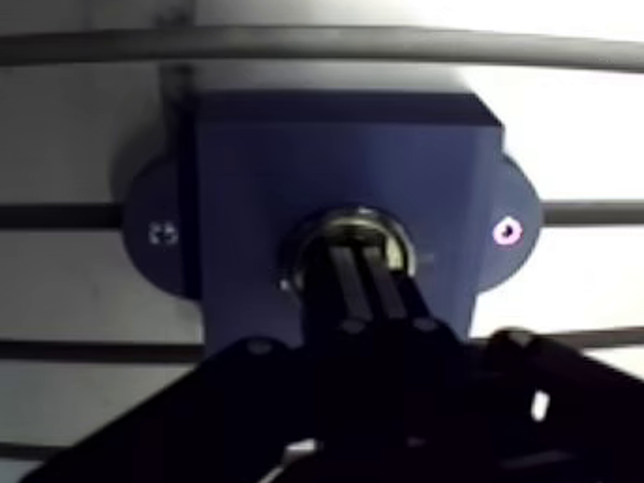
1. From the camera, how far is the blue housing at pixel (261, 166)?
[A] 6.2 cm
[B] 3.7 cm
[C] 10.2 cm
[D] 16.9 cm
D
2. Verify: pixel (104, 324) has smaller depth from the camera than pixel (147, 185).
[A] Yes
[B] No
B
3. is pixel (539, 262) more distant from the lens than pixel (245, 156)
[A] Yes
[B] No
A
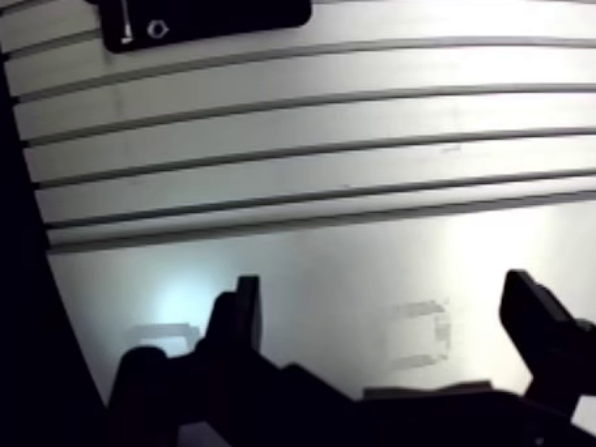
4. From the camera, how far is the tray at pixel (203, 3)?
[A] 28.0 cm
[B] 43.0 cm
B
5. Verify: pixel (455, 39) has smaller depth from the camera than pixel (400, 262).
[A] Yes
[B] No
A
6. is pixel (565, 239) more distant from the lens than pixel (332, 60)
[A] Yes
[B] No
A
